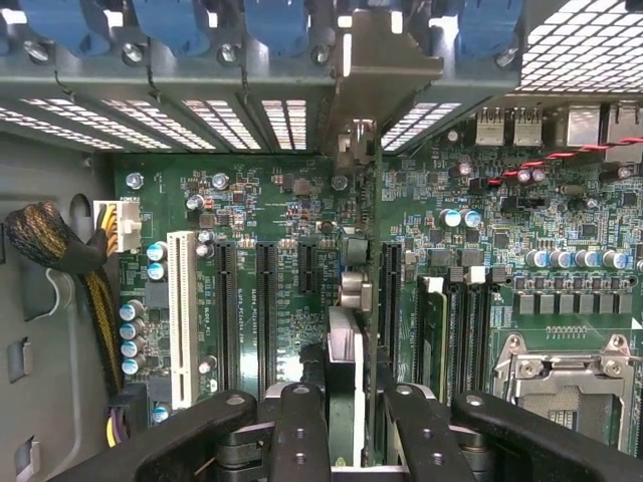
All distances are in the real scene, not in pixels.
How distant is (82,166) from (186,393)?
0.117m

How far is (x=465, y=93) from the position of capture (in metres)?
0.095

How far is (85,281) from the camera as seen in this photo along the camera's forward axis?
6.87 inches

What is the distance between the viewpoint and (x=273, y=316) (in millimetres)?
200

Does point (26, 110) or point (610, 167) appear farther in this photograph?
point (610, 167)

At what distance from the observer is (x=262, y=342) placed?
0.201m

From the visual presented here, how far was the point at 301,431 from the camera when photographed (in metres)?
0.089

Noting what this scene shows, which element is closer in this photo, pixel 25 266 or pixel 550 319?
pixel 25 266

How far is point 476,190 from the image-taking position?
0.192 meters

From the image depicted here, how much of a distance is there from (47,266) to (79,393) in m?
0.075

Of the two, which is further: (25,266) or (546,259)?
(546,259)

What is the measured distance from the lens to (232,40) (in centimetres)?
8.2

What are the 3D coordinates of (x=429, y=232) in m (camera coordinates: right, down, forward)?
(0.055, -0.007, 0.199)

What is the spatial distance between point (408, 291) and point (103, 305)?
0.147 m

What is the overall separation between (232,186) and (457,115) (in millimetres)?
114

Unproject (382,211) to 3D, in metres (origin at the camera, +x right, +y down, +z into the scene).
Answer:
(0.031, -0.017, 0.198)

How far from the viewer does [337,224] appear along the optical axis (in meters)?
0.198

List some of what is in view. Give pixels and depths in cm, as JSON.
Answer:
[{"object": "gpu", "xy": [345, 372], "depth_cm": 12.7}, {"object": "motherboard", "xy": [301, 216], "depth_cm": 19.7}]
